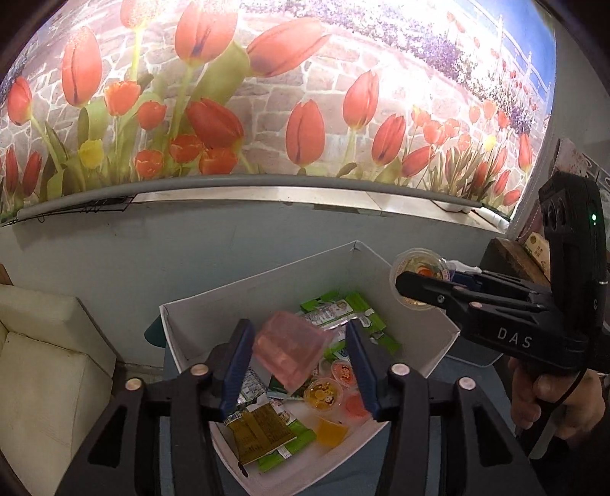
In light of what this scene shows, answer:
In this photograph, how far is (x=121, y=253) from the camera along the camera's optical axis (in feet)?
1.238

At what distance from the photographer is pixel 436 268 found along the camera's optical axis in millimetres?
165

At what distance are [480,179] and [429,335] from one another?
1.498 feet

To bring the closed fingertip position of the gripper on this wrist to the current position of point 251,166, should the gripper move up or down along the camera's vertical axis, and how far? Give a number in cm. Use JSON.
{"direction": "up", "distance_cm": 17.7}

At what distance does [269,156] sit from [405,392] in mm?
328

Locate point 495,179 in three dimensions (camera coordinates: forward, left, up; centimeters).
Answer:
(45.9, -54.7, 23.8)

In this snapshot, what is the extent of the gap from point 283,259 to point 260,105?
0.291 meters

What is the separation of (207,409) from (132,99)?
0.354 m

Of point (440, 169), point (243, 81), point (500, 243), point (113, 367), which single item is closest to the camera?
point (243, 81)

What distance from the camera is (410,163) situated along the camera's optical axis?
0.375 metres

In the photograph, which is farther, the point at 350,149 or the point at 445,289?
the point at 350,149

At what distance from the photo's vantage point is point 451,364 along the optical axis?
0.329 meters

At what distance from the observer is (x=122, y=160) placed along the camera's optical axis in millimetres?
241

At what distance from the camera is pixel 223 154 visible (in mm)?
291

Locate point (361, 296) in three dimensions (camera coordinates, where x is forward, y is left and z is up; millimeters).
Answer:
(371, -97, -53)

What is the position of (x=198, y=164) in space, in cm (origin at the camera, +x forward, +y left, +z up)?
(28.9, 14.6, 14.1)

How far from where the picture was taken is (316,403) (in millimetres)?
239

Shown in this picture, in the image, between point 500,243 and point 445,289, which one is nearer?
point 445,289

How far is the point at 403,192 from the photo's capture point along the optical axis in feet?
1.352

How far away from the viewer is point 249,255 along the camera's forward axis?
0.447 m

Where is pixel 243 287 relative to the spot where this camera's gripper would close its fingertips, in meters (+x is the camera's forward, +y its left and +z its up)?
(0.127, 0.065, 0.008)

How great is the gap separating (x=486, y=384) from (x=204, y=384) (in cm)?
48.0

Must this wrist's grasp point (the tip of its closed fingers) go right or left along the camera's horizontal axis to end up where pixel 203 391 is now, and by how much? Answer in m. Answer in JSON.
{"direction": "left", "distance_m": 0.035}

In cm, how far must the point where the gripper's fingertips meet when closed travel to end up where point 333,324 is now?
19.1

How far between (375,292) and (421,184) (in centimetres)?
25.2

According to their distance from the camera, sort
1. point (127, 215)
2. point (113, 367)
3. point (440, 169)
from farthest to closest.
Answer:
point (113, 367)
point (440, 169)
point (127, 215)

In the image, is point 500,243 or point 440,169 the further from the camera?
point 500,243
